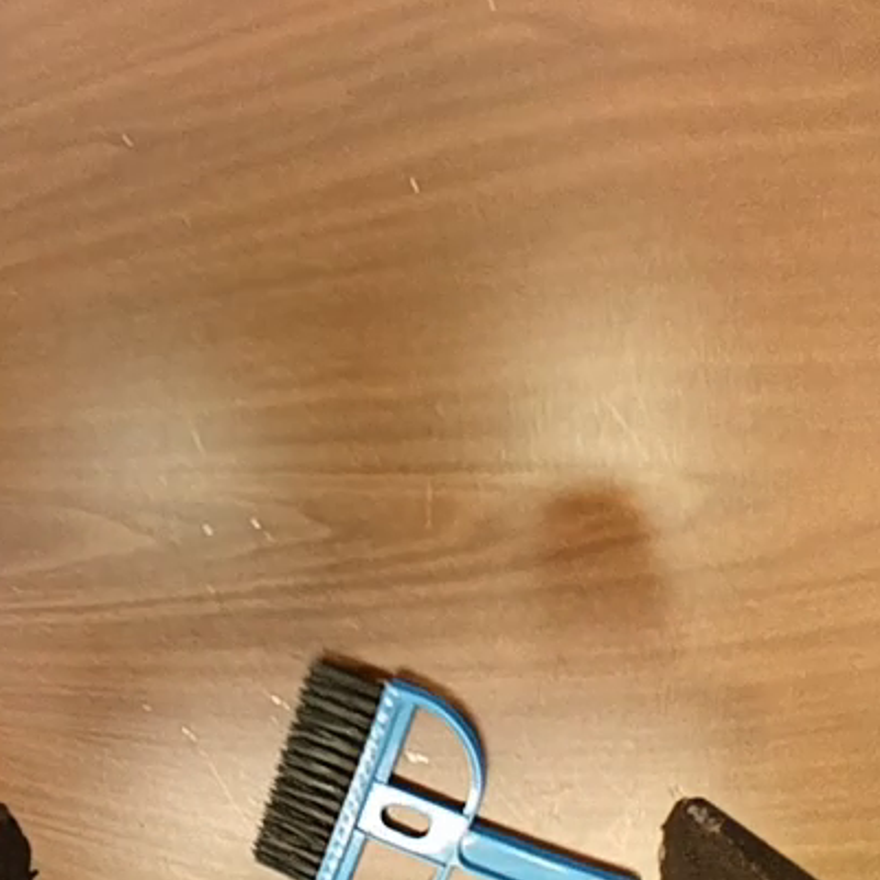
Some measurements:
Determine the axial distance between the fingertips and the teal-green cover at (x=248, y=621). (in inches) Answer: not in this picture
